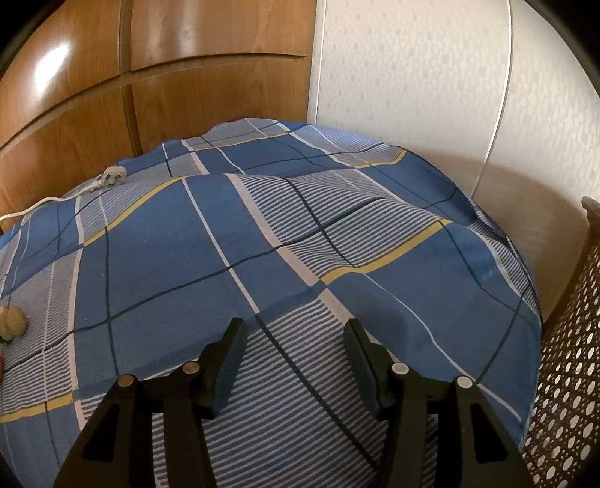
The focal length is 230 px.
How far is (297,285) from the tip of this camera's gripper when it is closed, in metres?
0.026

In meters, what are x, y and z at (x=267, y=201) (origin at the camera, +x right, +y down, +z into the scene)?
(-0.023, -0.048, 0.179)

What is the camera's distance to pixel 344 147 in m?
0.336

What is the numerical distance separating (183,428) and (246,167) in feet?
0.899

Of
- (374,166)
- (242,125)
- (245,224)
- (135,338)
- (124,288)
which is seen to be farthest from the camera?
(242,125)

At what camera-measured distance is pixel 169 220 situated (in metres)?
0.173

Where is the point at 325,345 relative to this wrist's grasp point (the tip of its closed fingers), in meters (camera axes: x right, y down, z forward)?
(0.015, 0.007, -0.014)

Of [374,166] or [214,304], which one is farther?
[374,166]

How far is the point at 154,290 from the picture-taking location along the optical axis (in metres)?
0.134

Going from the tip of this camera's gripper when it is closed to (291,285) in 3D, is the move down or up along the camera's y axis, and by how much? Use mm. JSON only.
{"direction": "up", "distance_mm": 22}

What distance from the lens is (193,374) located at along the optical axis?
7.0cm

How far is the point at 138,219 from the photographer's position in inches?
6.75

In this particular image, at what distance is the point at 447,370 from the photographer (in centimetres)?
10.0

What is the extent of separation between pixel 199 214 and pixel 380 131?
36.7cm

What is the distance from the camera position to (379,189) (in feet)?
0.815

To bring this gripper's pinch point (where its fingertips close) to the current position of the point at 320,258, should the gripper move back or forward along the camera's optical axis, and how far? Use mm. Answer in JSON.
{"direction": "forward", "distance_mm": 32}

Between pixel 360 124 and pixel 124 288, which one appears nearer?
pixel 124 288

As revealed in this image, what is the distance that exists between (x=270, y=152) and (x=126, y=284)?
254 mm

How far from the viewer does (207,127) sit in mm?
374

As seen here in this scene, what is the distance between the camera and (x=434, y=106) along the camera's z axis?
0.253m

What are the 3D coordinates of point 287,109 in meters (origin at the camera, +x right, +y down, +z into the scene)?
(-0.017, -0.351, 0.445)

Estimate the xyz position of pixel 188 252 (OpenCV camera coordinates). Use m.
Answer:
(-0.080, -0.007, 0.160)

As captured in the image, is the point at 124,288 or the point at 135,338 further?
the point at 124,288

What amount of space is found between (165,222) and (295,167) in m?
0.170

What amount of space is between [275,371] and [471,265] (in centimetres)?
17.5

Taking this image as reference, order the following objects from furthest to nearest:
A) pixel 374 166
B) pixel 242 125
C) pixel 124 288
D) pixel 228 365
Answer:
pixel 242 125 → pixel 374 166 → pixel 124 288 → pixel 228 365

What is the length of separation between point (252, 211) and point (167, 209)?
0.252 feet
